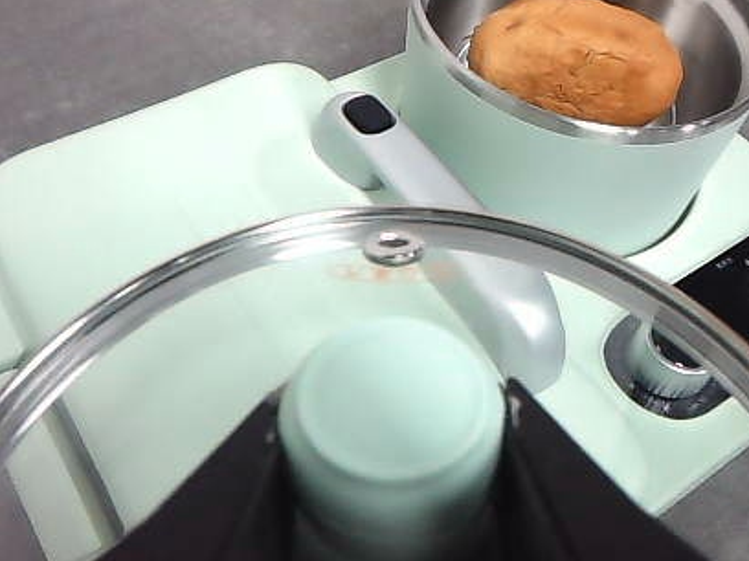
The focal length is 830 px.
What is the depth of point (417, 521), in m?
0.101
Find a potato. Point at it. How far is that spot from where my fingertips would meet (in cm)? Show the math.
Where the fingertips would meet: at (400, 413), depth ≈ 12.3 cm
Potato: at (579, 59), depth ≈ 34.7 cm
Ahead = object depth - fingertip depth = 34.7 - 12.3 = 22.4 cm
Right of the fingertips ≈ 7.6 cm
Down from the fingertips ≈ -9.4 cm
Distance = √(ahead² + right² + down²) = √(22.4² + 7.6² + (-9.4)²) = 25.5 cm
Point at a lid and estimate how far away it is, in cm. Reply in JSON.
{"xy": [160, 376], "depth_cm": 29.2}
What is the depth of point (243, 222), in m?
0.338
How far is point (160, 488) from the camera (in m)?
0.268
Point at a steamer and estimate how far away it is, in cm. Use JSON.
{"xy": [575, 165], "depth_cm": 32.6}
